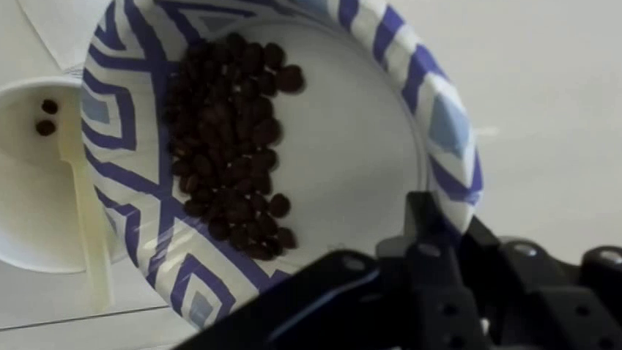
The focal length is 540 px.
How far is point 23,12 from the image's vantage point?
30.4 cm

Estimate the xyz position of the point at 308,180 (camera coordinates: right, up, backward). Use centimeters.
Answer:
(-0.1, -0.2, -20.0)

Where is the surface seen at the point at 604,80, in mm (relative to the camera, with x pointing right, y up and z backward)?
(232, 75, -414)

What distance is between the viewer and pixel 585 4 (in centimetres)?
38.6

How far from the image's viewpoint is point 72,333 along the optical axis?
37.8 centimetres

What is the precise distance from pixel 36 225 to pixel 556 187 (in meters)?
0.379

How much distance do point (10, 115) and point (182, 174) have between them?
133mm

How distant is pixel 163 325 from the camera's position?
0.392 meters

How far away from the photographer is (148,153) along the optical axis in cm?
20.6

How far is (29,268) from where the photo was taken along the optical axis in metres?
0.237

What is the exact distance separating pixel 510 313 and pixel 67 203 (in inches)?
9.75

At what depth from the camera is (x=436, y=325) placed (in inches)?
3.68

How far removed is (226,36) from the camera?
189 mm

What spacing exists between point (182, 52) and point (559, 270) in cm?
14.0

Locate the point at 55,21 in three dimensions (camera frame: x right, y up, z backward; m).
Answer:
(-0.143, 0.086, -0.309)

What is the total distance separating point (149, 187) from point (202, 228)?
2.6cm

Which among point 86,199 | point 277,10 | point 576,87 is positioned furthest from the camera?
point 576,87

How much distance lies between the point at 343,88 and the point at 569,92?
300mm

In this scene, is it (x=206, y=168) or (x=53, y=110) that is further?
(x=53, y=110)

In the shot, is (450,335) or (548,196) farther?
(548,196)

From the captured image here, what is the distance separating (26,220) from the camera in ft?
0.858

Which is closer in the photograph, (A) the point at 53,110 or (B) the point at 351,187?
(B) the point at 351,187

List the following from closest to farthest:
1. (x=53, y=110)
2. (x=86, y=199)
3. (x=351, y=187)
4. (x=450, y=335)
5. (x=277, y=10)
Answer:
(x=450, y=335)
(x=277, y=10)
(x=351, y=187)
(x=86, y=199)
(x=53, y=110)
